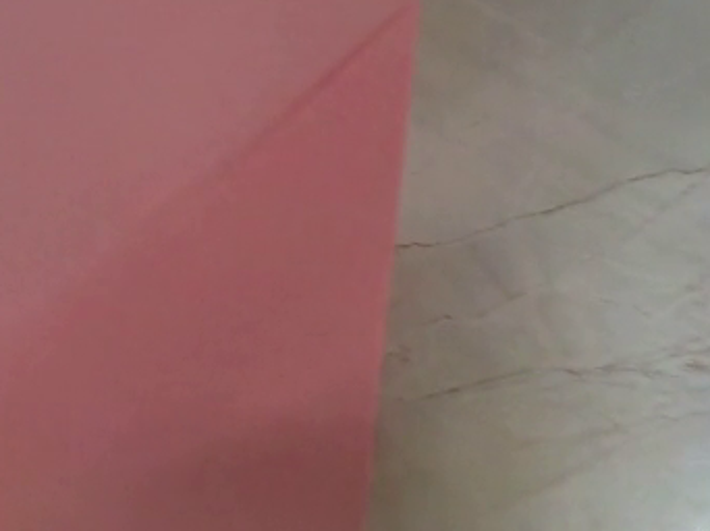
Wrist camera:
[request] Work out how far the point at (7, 430) is from the camera's viewpoint. Give it in centimeters. Leave out the unit.
[reply] 13.2
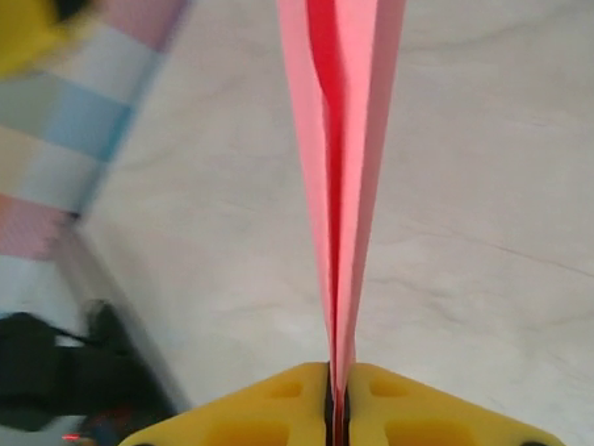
[request] Work out how far the point at (414, 153) is from the camera's viewpoint. Give it in centimeters. Leave out the unit.
[reply] 36.9
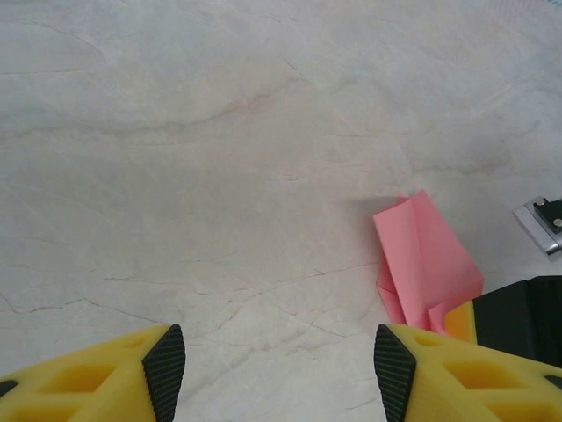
[request] Work out how far the point at (125, 151) is from the camera's viewpoint. Give it in centimeters. Leave out the unit.
[reply] 24.6
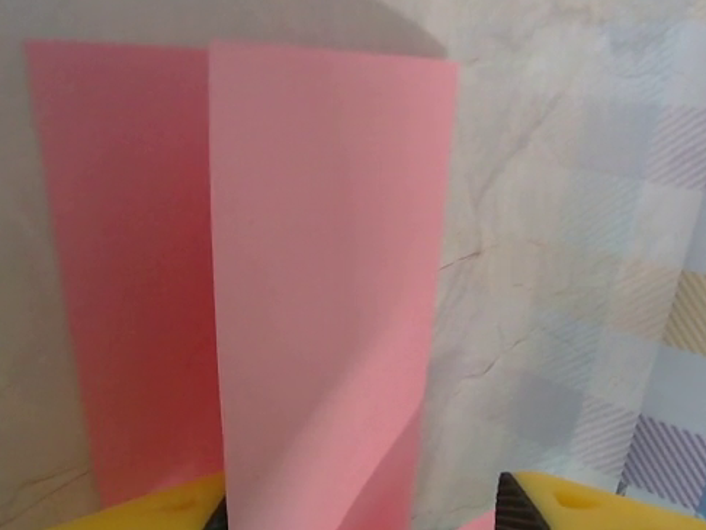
[request] Work out how far the point at (205, 77) is from the camera's viewpoint. Give it in centimeters. Leave out the unit.
[reply] 8.7
